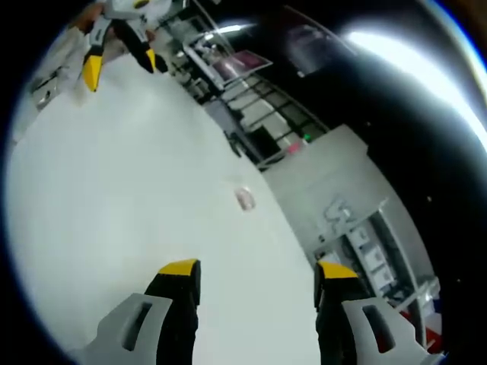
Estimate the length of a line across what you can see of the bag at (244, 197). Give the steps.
Physical size ≈ 7.1 cm
Opposite edges: (239, 187), (250, 209)
Size in pixels = √((250 − 239)² + (209 − 187)²) = 25 px
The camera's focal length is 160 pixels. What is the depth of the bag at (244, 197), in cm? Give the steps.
Distance = focal length × physical size / size in pixels = 160 × 7.1 / 25 = 45.4 cm
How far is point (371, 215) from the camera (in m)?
1.936
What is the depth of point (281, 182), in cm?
290.4
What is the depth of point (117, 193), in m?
0.119
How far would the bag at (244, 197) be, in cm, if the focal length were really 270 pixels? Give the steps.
Distance = focal length × physical size / size in pixels = 270 × 7.1 / 25 = 76.7 cm
